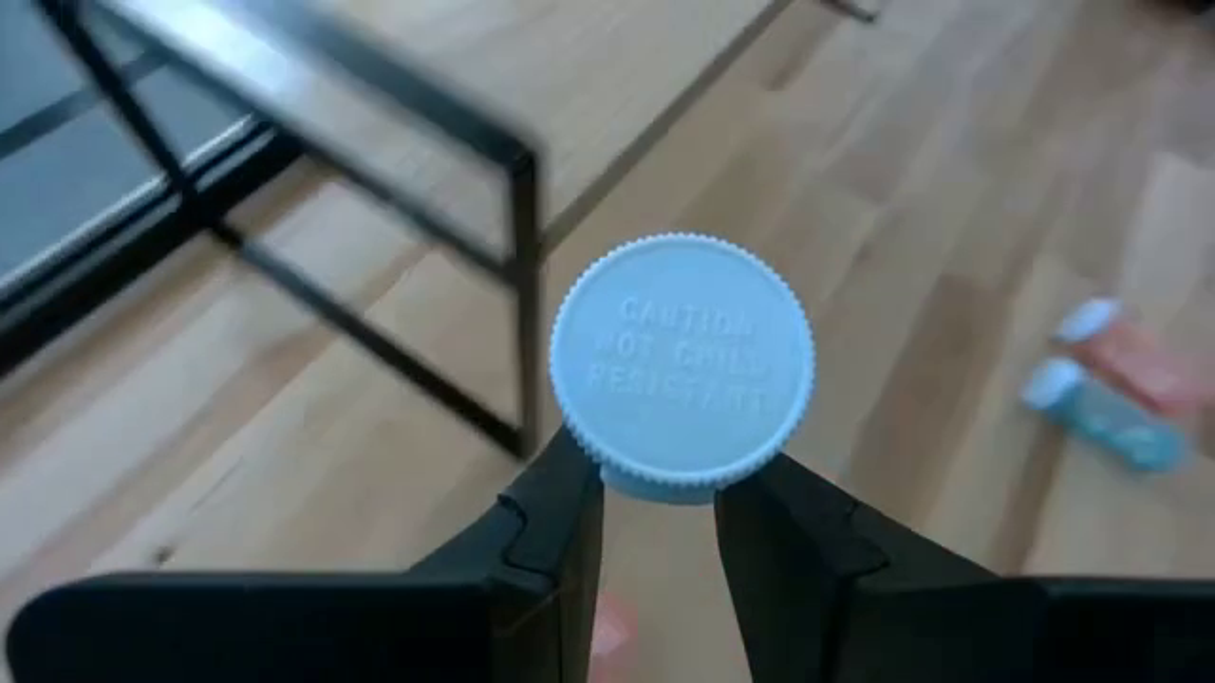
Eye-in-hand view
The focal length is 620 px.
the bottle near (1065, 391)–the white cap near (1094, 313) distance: 5.4 centimeters
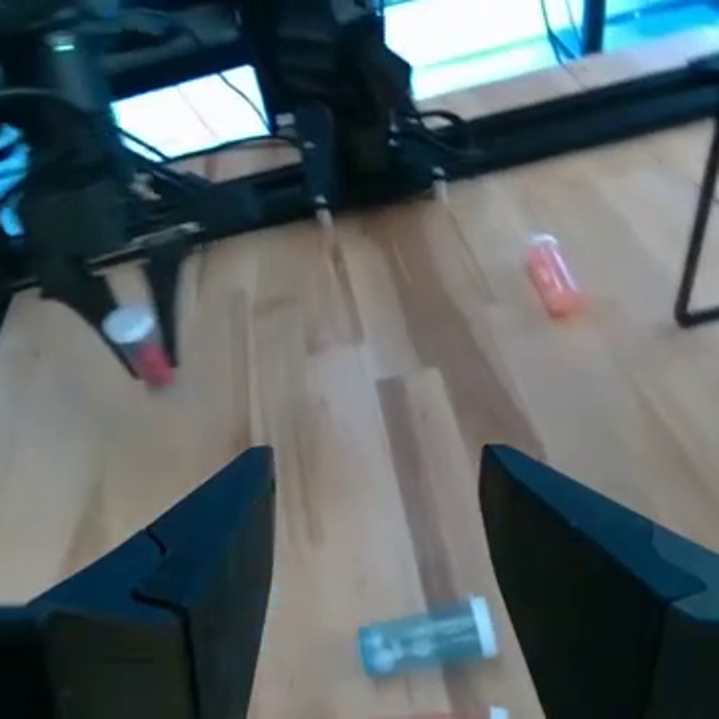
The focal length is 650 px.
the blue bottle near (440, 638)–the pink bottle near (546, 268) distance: 27.4 centimeters
